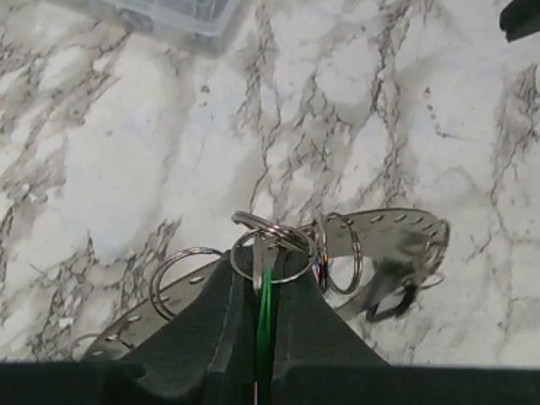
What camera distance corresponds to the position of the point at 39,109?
15.82 inches

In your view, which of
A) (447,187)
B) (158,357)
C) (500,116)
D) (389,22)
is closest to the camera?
(158,357)

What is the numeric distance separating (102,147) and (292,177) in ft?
0.432

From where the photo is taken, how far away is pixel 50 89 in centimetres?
40.9

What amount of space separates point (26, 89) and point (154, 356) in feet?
1.234

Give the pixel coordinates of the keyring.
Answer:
(388, 237)

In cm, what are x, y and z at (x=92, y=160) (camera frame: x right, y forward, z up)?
(-12.0, 38.9, 2.9)

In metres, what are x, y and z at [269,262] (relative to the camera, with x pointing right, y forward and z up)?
(0.000, 0.131, -0.014)

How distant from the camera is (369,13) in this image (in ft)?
1.492

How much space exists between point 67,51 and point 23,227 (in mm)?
138

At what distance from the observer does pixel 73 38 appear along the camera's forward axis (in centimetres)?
42.7

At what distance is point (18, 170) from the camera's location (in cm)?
38.3

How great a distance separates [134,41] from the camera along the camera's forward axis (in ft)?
1.409

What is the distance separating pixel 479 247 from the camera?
0.382 meters

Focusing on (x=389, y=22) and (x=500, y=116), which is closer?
(x=500, y=116)

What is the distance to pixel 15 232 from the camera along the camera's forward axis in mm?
366

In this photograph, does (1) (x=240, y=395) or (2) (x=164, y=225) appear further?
(2) (x=164, y=225)

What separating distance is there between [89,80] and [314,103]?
16.4 cm

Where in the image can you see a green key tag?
(263, 299)
